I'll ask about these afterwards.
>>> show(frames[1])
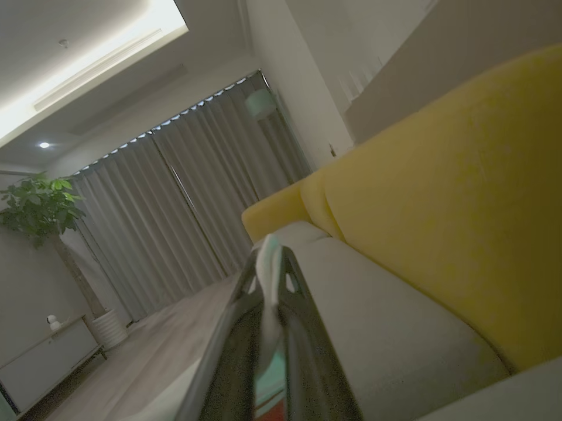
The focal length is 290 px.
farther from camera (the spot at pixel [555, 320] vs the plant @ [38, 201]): The plant @ [38, 201].
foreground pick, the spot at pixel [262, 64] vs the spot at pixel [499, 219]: The spot at pixel [499, 219].
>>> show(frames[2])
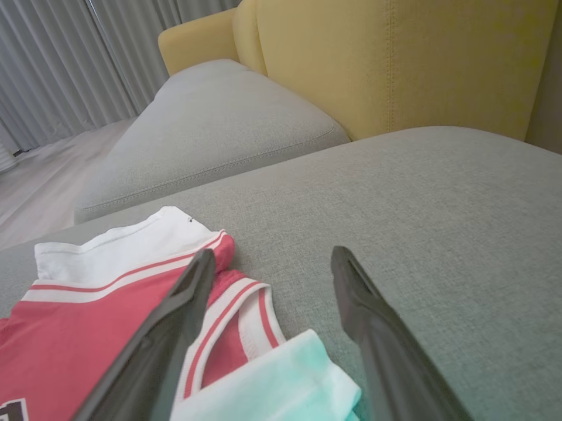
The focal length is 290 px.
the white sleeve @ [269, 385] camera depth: 0.4 feet.
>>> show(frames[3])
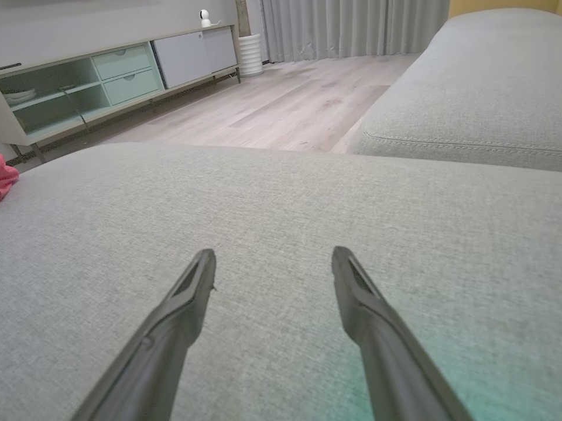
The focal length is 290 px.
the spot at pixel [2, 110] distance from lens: 4.7 feet.
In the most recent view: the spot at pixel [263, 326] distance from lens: 0.4 feet.
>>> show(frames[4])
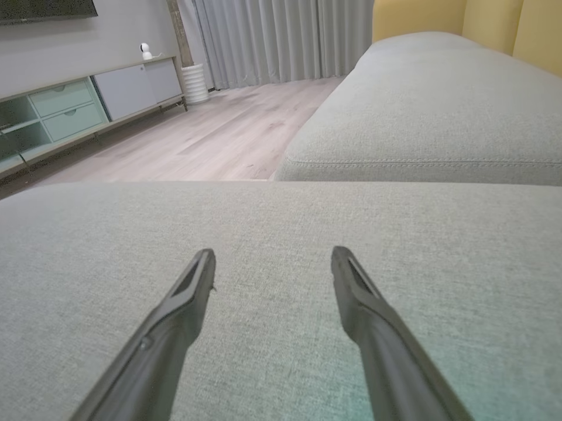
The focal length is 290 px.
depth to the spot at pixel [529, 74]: 2.1 feet.
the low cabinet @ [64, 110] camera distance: 5.9 feet.
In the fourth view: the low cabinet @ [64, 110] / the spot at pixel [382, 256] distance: 7.5 feet.
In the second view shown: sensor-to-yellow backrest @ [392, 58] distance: 1.5 feet.
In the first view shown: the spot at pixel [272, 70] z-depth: 9.5 feet.
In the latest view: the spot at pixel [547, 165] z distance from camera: 1.2 feet.
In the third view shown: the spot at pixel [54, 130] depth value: 5.3 feet.
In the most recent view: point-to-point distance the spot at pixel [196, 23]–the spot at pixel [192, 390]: 13.8 feet.
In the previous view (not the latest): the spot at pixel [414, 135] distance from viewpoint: 1.4 feet.
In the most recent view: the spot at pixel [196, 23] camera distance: 11.5 feet.
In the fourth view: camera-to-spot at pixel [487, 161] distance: 1.3 feet.
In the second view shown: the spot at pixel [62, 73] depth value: 9.8 feet.
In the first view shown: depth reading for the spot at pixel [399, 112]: 3.6 feet.
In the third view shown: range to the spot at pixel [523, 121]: 1.2 feet.
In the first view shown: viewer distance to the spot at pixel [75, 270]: 9.7 feet.
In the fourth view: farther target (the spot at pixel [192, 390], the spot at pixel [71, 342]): The spot at pixel [71, 342].
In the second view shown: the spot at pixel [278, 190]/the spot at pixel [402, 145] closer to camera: The spot at pixel [278, 190].
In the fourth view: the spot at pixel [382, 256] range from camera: 0.6 feet.
